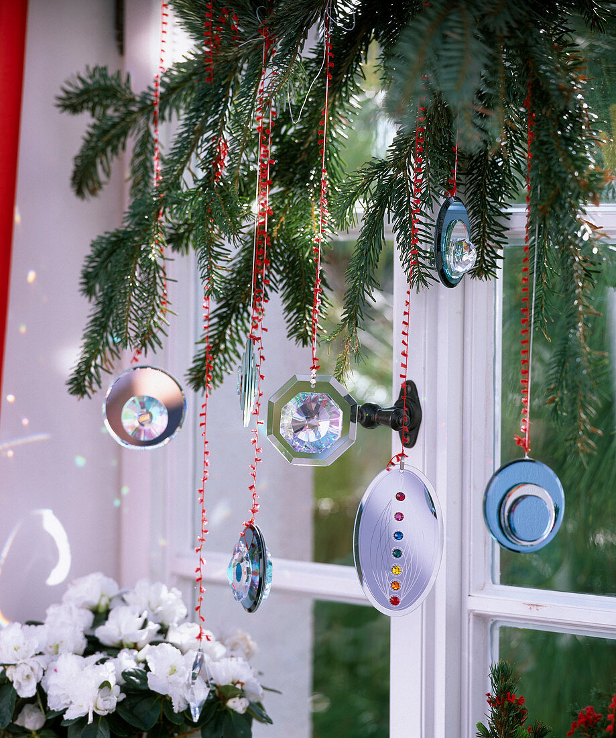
Query: The faceted crystal at [310, 422] closer than pixel [9, 508]?
Result: Yes.
Query: which one closer to camera, the red beaded string at [259, 253] or the blue disc ornament at [523, 506]?
Result: The blue disc ornament.
Query: depth of the mirrored disc ornament at [397, 539]
Give it in cm.
Result: 88.2 centimeters.
Query: Given 50 centimeters, is pixel [322, 444] nearer the camera than that?
Result: No.
